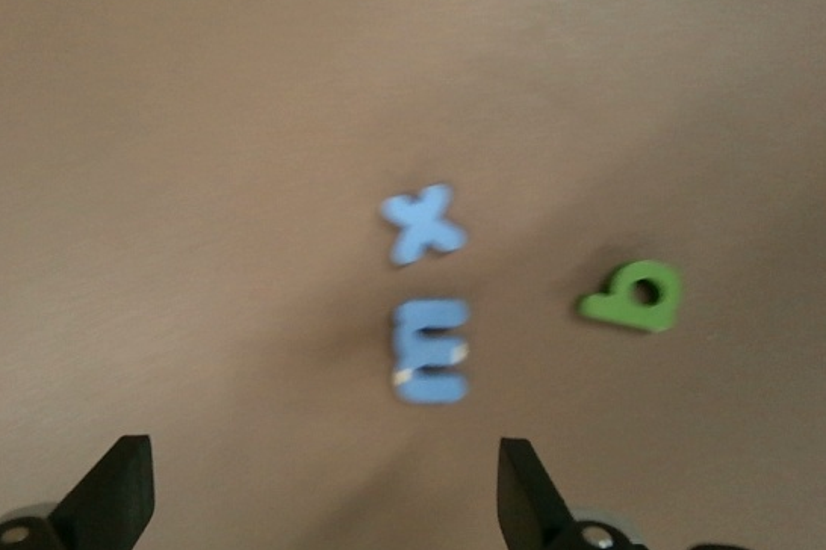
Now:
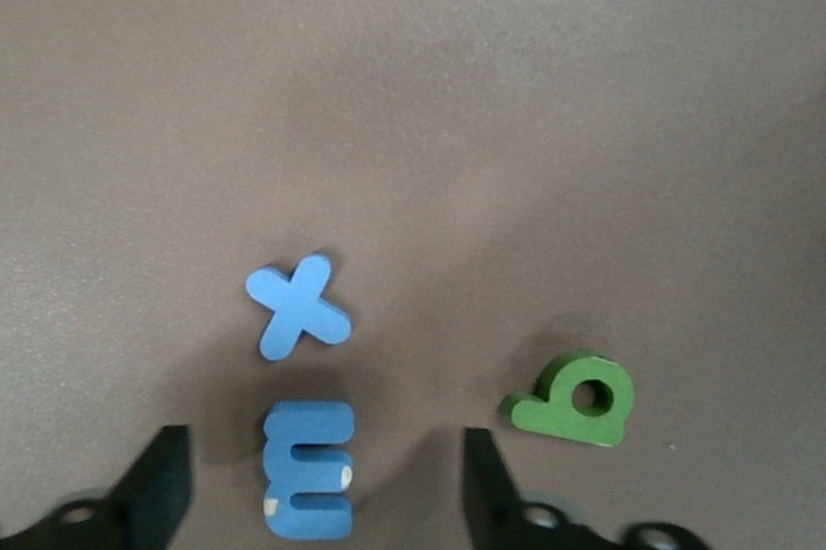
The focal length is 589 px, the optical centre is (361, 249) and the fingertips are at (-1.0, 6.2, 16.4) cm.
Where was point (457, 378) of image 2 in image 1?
[541, 280]
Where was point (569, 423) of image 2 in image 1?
[627, 313]
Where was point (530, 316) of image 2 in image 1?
[597, 232]
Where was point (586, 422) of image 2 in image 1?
[640, 311]
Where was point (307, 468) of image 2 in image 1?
[429, 347]
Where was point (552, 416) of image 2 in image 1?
[614, 307]
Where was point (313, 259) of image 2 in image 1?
[436, 187]
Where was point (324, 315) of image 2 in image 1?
[443, 229]
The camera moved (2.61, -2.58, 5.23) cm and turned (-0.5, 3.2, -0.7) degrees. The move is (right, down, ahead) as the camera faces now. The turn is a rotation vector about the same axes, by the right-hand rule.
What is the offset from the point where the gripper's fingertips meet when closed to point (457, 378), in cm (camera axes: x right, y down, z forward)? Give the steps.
Match in image 1: (541, 280)
Lens distortion: small
Without the rotation = (541, 280) rotated by (0.5, -3.2, 0.7) degrees = (505, 276)
Disparity in y = 276 - 378 = -102 px
Pixels from centre = 276 - 249 = 27 px
Depth = (focal length * move down - pixels from centre * move ahead) / disparity = (589 * (-2.58) - 27 * 5.23) / (-102) = (-1519.62 - 141.21) / (-102) = -1660.83 / (-102) = 16.3 cm
Right of the camera = (x - centre x) * depth / focal length = (457 - 361) * 16.3 / 589 = 2.7 cm
Down from the camera = (y - centre y) * depth / focal length = (378 - 249) * 16.3 / 589 = 3.6 cm
From the fingertips = (right, down, depth) - fingertips = (2.7, 3.6, 16.3) - (-1.0, 6.2, 16.4) = (3.7, -2.6, -0.1) cm
Would the fingertips close on that exact spot? no
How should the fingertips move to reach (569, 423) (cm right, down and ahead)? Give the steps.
Match in image 1: (627, 313)
Lens distortion: small
Without the rotation = (627, 313) rotated by (0.5, -3.2, 0.7) degrees = (587, 309)
Disparity in y = 309 - 423 = -114 px
Pixels from centre = 309 - 249 = 60 px
Depth = (focal length * move down - pixels from centre * move ahead) / disparity = (589 * (-2.58) - 60 * 5.23) / (-114) = (-1519.62 - 313.8) / (-114) = -1833.42 / (-114) = 16.1 cm
Right of the camera = (x - centre x) * depth / focal length = (569 - 361) * 16.1 / 589 = 5.7 cm
Down from the camera = (y - centre y) * depth / focal length = (423 - 249) * 16.1 / 589 = 4.8 cm
From the fingertips = (right, down, depth) - fingertips = (5.7, 4.8, 16.1) - (-1.0, 6.2, 16.4) = (6.7, -1.4, -0.3) cm
Would the fingertips close on that exact spot? no
